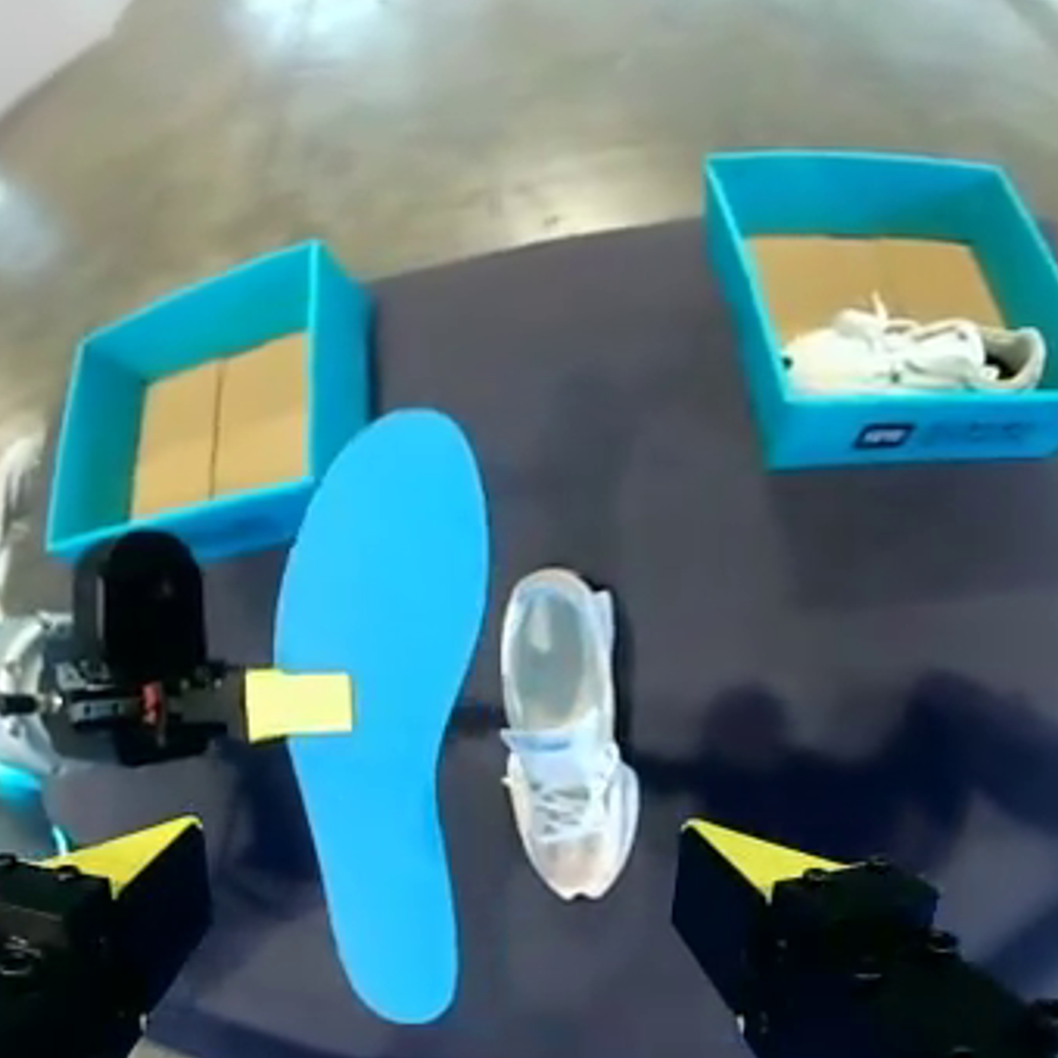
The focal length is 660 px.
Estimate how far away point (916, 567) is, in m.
0.511
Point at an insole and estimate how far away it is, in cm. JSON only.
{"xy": [387, 701], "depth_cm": 24.3}
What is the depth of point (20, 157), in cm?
303.3
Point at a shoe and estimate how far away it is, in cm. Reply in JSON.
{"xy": [564, 732], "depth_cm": 43.4}
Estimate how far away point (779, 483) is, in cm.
57.0
